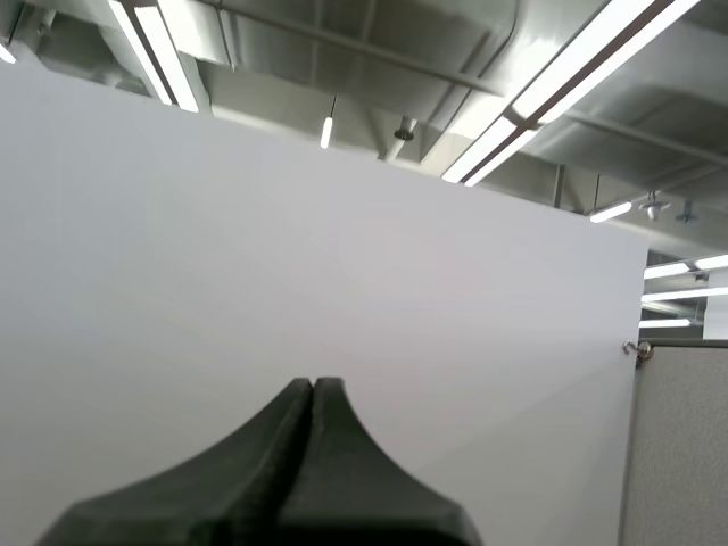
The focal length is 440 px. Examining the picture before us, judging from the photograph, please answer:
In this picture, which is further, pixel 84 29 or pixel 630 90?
pixel 84 29

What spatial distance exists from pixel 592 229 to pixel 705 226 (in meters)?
3.428

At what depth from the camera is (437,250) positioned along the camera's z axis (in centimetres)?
52.8

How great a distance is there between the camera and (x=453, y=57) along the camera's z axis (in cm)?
222.8

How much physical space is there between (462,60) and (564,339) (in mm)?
2063

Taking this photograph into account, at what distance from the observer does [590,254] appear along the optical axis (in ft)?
1.877

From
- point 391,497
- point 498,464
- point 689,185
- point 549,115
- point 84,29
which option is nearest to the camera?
point 391,497

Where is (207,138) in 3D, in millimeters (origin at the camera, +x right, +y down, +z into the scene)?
(-176, -154, 486)

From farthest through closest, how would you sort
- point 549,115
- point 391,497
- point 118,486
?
point 549,115 > point 118,486 > point 391,497

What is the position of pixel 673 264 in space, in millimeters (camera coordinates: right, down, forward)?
(2554, -108, 3632)

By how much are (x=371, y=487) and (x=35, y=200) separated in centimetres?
52.5

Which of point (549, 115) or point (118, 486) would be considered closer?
point (118, 486)

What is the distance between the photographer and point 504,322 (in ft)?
1.772

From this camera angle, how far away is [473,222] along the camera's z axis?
1.770 feet

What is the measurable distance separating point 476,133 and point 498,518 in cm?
265.1

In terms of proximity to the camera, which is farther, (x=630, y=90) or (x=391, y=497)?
(x=630, y=90)

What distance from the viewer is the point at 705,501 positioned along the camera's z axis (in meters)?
0.462

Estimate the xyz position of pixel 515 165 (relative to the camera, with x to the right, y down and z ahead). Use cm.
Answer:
(149.3, -112.4, 440.7)

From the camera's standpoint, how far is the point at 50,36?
307.8 centimetres

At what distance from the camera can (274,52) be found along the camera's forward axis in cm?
249.1

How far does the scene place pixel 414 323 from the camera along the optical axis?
51.5 cm

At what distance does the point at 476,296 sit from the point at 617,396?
23.5 centimetres

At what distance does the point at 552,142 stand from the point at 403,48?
45.01 inches
